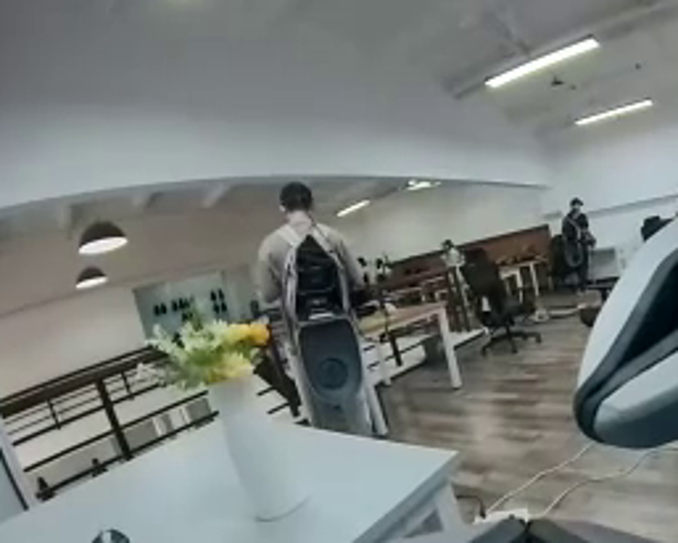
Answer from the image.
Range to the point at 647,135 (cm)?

427.2

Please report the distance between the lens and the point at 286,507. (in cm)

63.4

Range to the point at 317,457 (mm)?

831

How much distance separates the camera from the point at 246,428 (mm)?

646

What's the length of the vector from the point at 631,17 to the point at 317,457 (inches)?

194.4

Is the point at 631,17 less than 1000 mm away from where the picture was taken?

no

